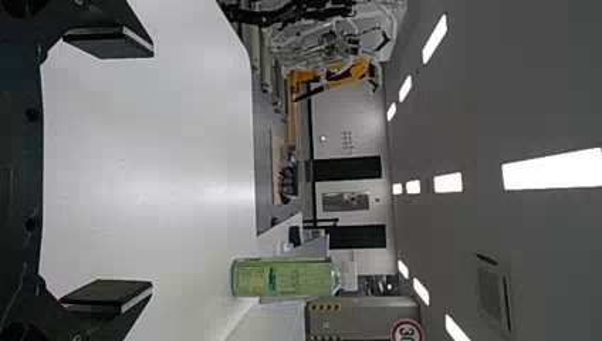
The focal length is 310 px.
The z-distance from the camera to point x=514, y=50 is 10.0 feet.
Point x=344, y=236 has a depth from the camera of 34.6 feet.
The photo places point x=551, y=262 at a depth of 8.6 feet.
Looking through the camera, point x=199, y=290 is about 1.2 feet away.
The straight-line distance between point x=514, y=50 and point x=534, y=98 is 2.0 feet.
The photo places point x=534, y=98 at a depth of 9.1 feet.
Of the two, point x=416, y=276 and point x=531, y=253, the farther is point x=416, y=276.
